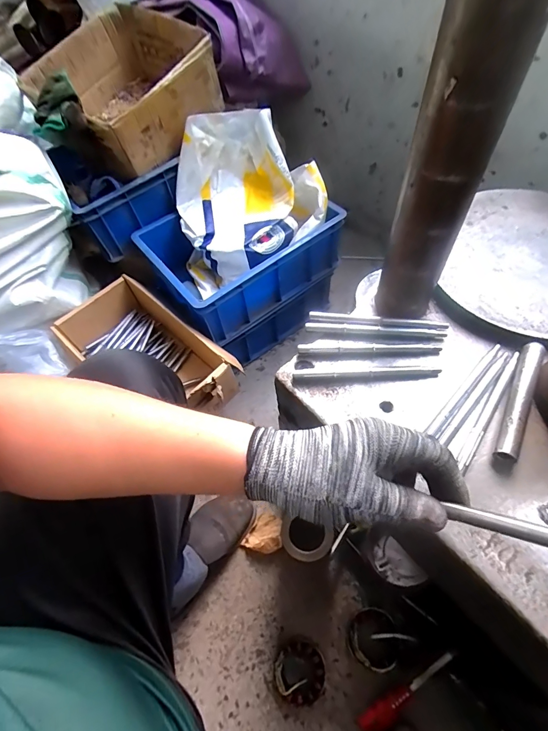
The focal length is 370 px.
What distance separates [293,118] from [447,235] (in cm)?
100.1

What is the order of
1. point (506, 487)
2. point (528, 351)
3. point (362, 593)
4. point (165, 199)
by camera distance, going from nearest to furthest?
point (506, 487) < point (528, 351) < point (362, 593) < point (165, 199)

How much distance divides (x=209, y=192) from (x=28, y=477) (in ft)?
2.402

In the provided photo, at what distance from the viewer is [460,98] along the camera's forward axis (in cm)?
25.8

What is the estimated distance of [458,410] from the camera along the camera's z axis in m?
0.384

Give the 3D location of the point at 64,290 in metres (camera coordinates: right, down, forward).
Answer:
(-0.455, -0.163, 0.808)

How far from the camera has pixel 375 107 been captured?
941 mm

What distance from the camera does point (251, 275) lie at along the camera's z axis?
2.436 feet

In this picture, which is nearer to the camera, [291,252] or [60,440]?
[60,440]

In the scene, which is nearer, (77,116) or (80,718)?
(80,718)

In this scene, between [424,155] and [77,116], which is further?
[77,116]

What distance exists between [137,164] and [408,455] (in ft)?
2.498

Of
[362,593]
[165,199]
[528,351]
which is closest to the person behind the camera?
[528,351]

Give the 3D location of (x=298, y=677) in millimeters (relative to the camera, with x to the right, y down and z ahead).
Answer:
(39, 507, 605)

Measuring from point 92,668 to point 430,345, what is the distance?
0.443m

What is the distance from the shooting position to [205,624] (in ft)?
2.224

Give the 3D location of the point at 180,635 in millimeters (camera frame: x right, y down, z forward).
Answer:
(-170, 487, 673)

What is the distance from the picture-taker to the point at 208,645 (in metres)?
0.661

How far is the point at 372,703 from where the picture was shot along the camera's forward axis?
594 mm

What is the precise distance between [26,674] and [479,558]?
14.29 inches

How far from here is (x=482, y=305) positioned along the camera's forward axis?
0.438m

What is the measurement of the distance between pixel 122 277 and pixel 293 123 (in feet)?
2.442

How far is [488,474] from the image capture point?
35.8 cm
